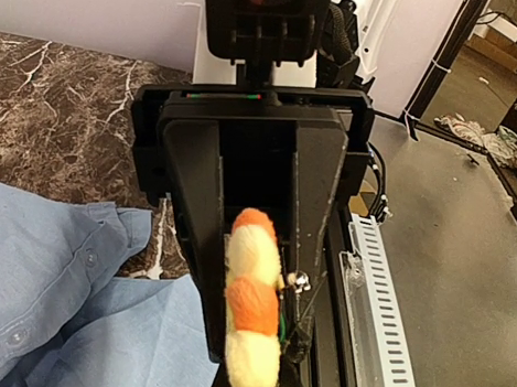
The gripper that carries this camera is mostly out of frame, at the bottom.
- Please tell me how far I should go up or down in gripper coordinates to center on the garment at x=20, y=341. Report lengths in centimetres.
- Down by 7 centimetres.
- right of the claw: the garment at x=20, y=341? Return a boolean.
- False
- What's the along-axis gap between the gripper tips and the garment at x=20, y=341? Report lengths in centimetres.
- 6 centimetres.
